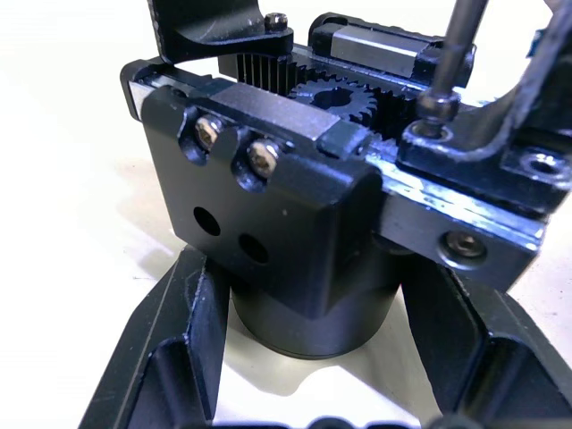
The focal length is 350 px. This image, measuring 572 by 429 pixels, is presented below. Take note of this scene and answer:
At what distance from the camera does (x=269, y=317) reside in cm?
7.5

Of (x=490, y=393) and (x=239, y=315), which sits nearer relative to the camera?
(x=490, y=393)

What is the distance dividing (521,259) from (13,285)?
0.12 m

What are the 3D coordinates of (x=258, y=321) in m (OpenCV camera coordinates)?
(-0.005, 0.026, 0.078)

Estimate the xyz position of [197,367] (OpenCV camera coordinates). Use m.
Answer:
(-0.015, 0.029, 0.061)

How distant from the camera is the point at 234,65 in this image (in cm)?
8.3

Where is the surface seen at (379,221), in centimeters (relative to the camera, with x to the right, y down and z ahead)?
(1.5, 0.2, 5.5)

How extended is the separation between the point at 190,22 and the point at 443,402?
9.1cm

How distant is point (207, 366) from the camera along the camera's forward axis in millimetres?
66

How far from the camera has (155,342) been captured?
0.06 metres

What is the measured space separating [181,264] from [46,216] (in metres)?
0.08

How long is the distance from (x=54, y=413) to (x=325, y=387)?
63mm

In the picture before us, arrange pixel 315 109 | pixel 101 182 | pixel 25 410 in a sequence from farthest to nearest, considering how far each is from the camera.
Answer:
pixel 101 182
pixel 25 410
pixel 315 109

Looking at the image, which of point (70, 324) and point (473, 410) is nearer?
point (473, 410)

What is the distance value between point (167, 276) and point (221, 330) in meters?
0.02

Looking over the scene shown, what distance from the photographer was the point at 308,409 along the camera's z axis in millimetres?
83

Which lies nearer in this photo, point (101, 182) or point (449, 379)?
point (449, 379)

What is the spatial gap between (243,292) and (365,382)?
41 mm

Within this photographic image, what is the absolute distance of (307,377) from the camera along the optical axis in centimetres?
8.8

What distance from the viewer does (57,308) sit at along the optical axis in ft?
0.32

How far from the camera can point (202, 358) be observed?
2.49 inches

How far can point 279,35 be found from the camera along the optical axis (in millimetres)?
77

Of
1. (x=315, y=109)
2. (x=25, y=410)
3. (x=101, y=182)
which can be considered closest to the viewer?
(x=315, y=109)
